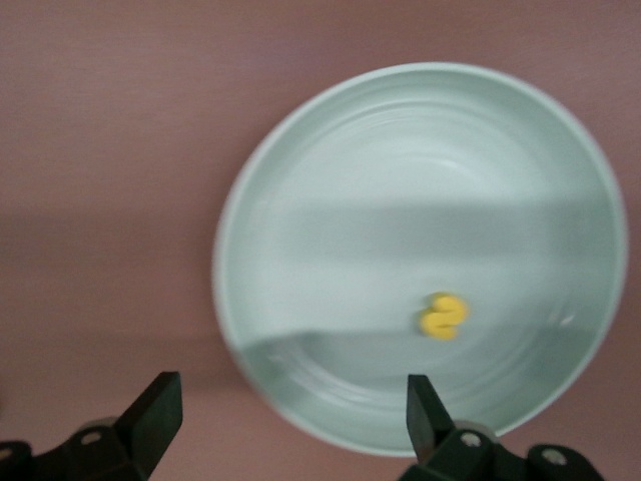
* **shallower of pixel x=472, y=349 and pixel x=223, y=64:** pixel x=223, y=64
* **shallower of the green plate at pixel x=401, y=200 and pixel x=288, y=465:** the green plate at pixel x=401, y=200
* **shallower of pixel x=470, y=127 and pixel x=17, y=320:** pixel x=470, y=127
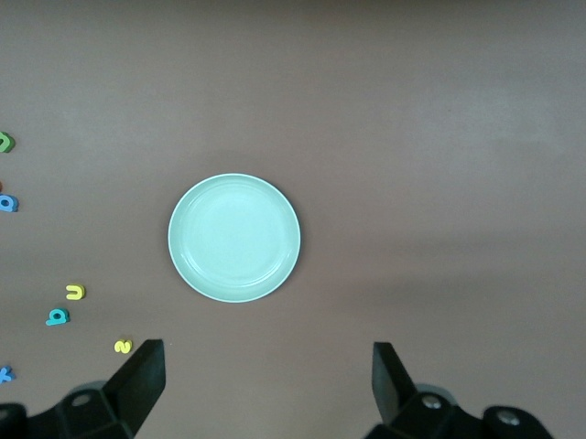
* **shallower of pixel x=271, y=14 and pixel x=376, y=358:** pixel x=376, y=358
